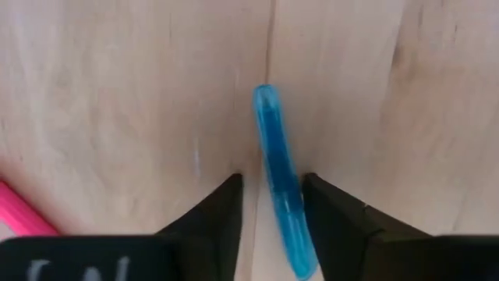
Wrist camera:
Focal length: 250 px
Suppose the pink marker at (23, 215) and a cup placed at the exact middle of the image trade positions. Which way does the cup travel, left or right?
left
To wedge a folded napkin into the gap between the pink marker at (23, 215) and the blue marker at (277, 168), which side of the pink marker at (23, 215) should it go against, from the camera's view: right or left?
right
